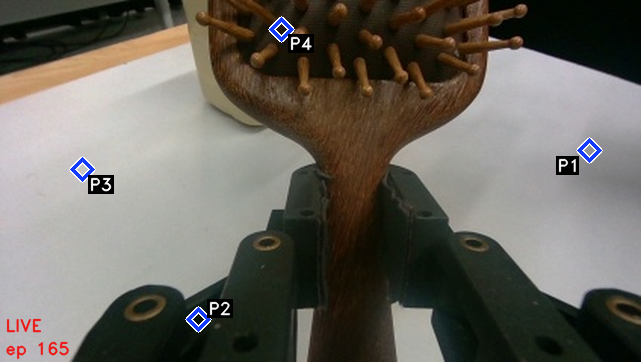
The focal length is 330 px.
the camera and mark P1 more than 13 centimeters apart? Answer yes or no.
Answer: yes
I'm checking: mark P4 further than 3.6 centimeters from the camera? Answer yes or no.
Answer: yes
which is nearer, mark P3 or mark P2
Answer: mark P2
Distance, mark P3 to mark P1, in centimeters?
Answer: 42.7 centimeters
